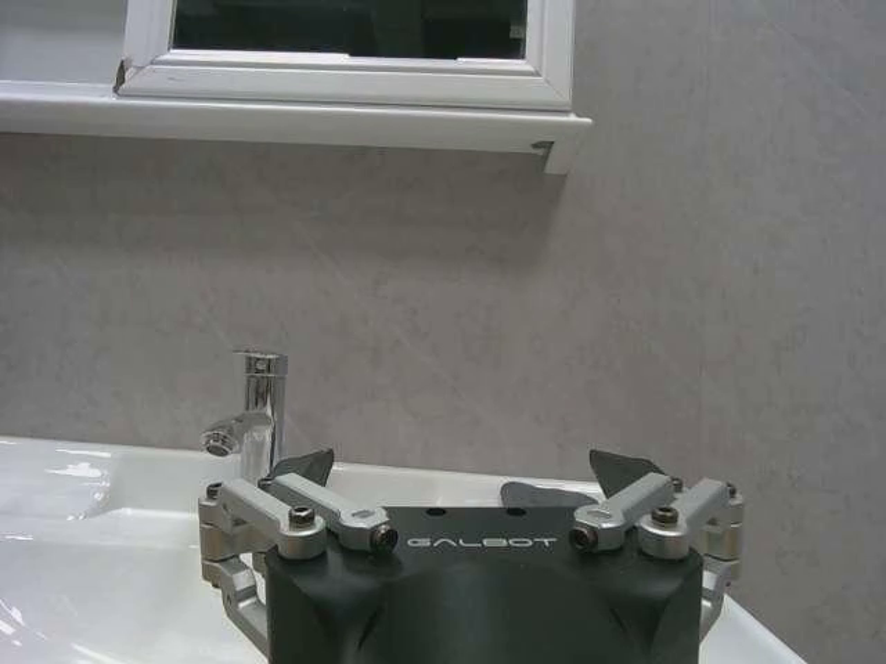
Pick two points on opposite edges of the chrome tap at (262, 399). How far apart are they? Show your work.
Actual span ≈ 11.7 cm
Opposite edges: (239, 453), (282, 354)
Span in pixels = √((282 − 239)² + (453 − 354)²) = 108 px
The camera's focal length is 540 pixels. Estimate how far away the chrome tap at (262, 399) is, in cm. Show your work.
Distance from the camera = focal length × actual span ÷ span in pixels = 540 × 11.7 ÷ 108 = 58.5 cm
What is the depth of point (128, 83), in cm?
57.6
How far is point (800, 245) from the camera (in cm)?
62.7
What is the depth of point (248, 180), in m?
0.68
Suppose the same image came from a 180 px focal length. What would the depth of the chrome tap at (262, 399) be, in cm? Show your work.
Distance from the camera = focal length × actual span ÷ span in pixels = 180 × 11.7 ÷ 108 = 19.5 cm
